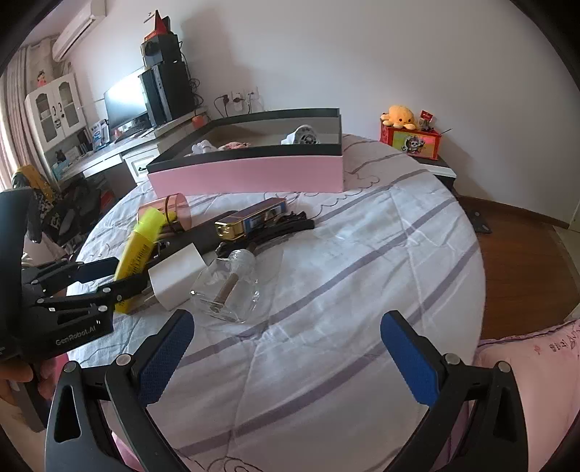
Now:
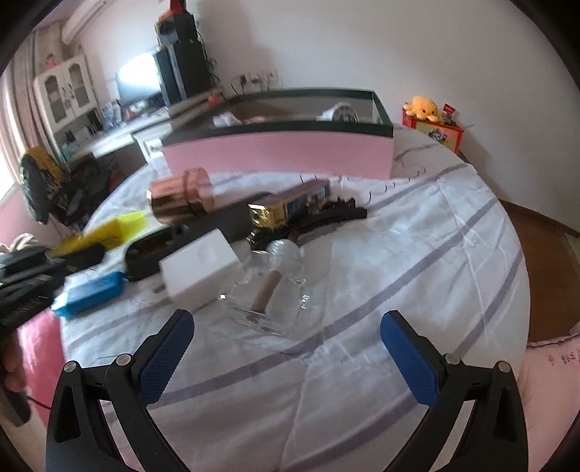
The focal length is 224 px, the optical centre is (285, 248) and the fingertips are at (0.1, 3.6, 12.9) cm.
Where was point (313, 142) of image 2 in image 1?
[272, 165]
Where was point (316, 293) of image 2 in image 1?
[267, 290]
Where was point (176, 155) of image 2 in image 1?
[160, 179]
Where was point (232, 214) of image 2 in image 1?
[205, 230]
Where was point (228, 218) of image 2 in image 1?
[201, 234]
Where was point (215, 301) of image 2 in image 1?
[189, 298]
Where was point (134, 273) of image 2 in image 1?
[126, 281]
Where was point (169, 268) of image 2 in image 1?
[154, 275]
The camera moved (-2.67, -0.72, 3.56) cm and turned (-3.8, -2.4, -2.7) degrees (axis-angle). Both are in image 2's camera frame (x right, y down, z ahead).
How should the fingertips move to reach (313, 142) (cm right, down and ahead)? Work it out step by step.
In image 1: (272, 165)
Lens distortion: too large to triangulate
Depth ≈ 19.8 cm
Right of the camera ≈ 2.7 cm
Down from the camera ≈ -10.3 cm
From the fingertips = (right, down, depth) − fingertips = (2.7, -10.3, 19.8) − (0.1, 3.6, 12.9) = (2.6, -13.9, 6.9) cm
Would closing now pinch that exact spot? no
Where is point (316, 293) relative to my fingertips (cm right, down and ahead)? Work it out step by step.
In image 1: (267, 290)
Lens distortion: small
Without the rotation = (267, 290) rotated by (3.8, 2.4, 2.7) degrees = (275, 274)
Disparity in x = 275 − 316 = -41 px
Pixels from centre = 275 − 285 = -10 px
Depth = (focal length × move right − pixels from centre × move ahead) ÷ disparity = (224 × (-2.67) − (-10) × 3.56) ÷ (-41) = (-598.08 − (-35.6)) ÷ (-41) = -562.48 ÷ (-41) = 13.7 cm
Right of the camera = (x − centre x) × depth ÷ focal length = (316 − 285) × 13.7 ÷ 224 = 1.9 cm
Down from the camera = (y − centre y) × depth ÷ focal length = (293 − 248) × 13.7 ÷ 224 = 2.8 cm
From the fingertips = (right, down, depth) − fingertips = (1.9, 2.8, 13.7) − (0.1, 3.6, 12.9) = (1.8, -0.8, 0.8) cm
Would closing now pinch that exact spot? maybe
